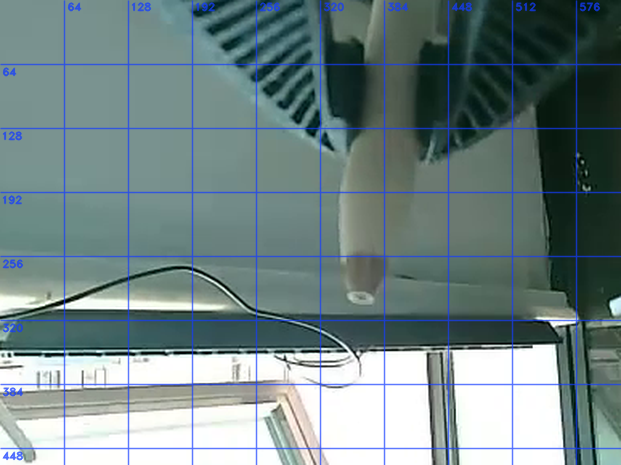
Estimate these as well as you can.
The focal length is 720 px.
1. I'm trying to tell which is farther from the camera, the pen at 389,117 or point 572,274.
Point 572,274
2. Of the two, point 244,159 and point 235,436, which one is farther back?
Point 235,436
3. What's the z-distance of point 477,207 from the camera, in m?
0.666 m
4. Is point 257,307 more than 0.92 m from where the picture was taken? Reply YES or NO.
NO
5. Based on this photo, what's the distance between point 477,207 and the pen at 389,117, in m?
0.563 m
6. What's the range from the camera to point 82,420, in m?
0.817 m
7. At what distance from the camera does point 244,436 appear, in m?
0.940 m
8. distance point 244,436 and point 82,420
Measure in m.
0.217 m
